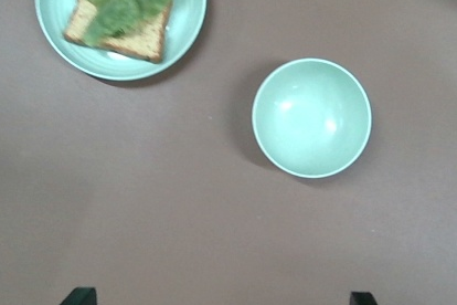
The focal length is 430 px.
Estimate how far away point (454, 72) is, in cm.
55.0
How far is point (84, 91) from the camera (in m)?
0.52
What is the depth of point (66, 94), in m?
0.52
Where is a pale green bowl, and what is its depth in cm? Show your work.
Location: (311, 114)
Edge pixels: (252, 118), (371, 118)
Span in pixels = 371 − 252 = 119 px
Actual span ≈ 13.6 cm
Distance = focal length × actual span / span in pixels = 430 × 13.6 / 119 = 49.1 cm
